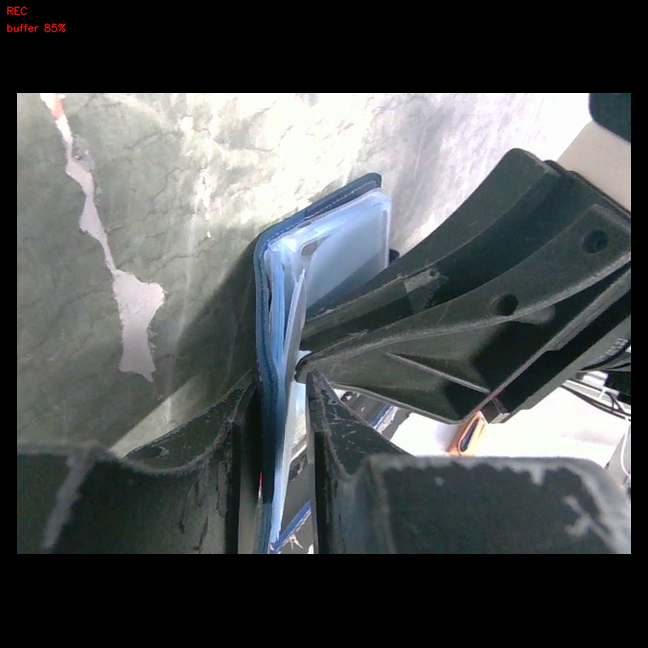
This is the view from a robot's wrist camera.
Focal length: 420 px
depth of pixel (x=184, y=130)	11.3 centimetres
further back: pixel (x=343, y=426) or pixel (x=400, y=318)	pixel (x=400, y=318)
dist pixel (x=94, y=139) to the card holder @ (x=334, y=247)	10.0 centimetres
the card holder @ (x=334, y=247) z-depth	17.5 centimetres
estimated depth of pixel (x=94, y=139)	9.4 centimetres
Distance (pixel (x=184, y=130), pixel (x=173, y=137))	0.4 centimetres
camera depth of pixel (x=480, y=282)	17.1 centimetres
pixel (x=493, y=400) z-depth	18.7 centimetres
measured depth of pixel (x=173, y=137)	11.1 centimetres
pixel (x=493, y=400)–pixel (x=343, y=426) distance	11.9 centimetres
